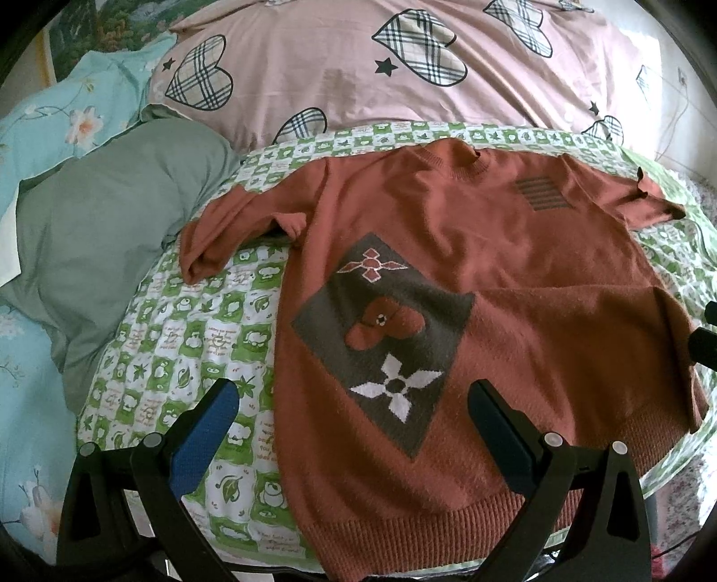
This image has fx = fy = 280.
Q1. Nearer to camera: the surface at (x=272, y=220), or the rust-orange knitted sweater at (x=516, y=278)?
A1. the rust-orange knitted sweater at (x=516, y=278)

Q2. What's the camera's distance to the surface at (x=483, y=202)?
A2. 35.2 centimeters

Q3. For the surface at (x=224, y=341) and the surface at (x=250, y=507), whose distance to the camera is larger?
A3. the surface at (x=224, y=341)

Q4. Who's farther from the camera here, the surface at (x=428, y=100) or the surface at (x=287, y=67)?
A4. the surface at (x=428, y=100)

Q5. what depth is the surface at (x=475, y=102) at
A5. 45.1 centimeters

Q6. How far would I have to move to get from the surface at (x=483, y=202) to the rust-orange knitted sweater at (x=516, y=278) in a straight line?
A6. 15.1 centimeters

